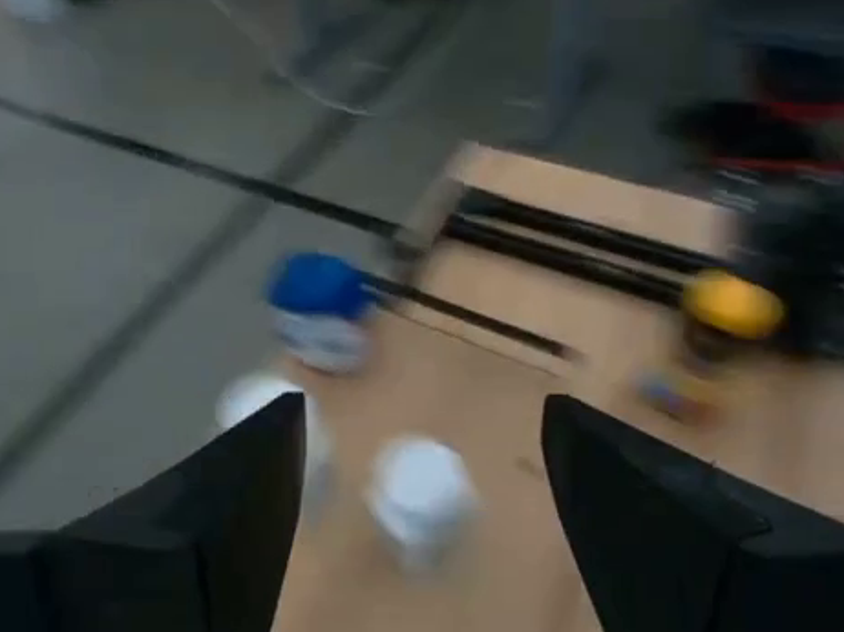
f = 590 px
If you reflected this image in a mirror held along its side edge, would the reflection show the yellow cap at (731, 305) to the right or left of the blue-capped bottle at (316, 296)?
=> left
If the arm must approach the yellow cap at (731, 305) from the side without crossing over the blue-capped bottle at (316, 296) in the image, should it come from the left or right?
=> right
